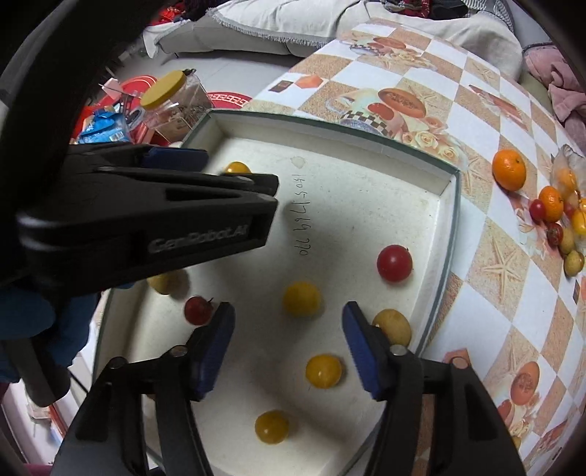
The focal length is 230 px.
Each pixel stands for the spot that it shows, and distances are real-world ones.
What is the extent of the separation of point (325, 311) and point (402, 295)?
5.2 cm

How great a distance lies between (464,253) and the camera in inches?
5.10

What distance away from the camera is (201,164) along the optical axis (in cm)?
16.1

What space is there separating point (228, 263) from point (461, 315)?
174mm

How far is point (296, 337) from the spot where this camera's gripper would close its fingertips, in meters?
0.021

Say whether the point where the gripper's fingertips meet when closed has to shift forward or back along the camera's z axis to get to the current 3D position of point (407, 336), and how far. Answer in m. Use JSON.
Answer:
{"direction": "back", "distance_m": 0.023}

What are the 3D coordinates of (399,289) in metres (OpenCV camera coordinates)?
(0.073, 0.026, 0.133)

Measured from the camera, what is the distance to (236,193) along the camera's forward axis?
74mm

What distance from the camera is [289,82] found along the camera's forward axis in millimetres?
207

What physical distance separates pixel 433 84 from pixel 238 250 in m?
0.295

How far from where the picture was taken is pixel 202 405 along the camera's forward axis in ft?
0.443

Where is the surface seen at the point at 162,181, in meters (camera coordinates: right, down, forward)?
(-0.042, -0.023, 0.065)

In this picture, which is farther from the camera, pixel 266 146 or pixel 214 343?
pixel 266 146

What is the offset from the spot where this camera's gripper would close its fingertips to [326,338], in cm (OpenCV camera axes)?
(2.3, 2.0, 0.4)

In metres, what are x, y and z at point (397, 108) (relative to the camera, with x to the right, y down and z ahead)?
(0.109, -0.140, 0.171)

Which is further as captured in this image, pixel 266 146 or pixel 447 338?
pixel 266 146

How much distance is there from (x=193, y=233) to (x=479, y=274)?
0.184 m

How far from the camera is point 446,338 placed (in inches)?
4.67

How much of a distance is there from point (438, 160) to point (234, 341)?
0.186m

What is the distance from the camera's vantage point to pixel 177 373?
0.062m

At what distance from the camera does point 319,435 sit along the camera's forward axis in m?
0.116

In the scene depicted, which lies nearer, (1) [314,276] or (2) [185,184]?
(2) [185,184]

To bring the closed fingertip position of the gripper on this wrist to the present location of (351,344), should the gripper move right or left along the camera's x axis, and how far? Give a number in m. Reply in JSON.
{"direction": "right", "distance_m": 0.030}

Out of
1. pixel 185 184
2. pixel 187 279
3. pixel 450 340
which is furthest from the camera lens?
pixel 187 279

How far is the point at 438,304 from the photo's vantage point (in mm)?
97

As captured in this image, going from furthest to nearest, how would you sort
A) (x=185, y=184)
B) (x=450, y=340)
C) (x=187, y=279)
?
(x=187, y=279), (x=450, y=340), (x=185, y=184)

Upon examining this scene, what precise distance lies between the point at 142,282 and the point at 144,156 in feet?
0.363
